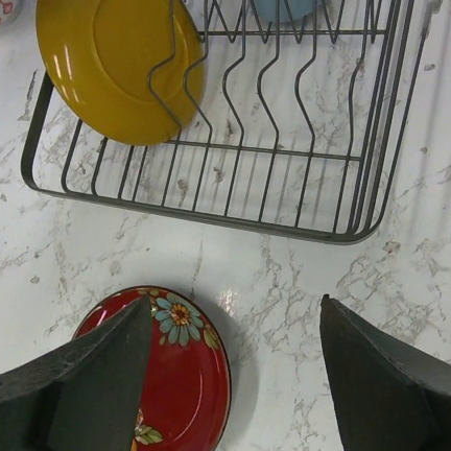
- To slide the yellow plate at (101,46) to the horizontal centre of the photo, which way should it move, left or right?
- right
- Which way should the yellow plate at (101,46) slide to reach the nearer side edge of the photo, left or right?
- left
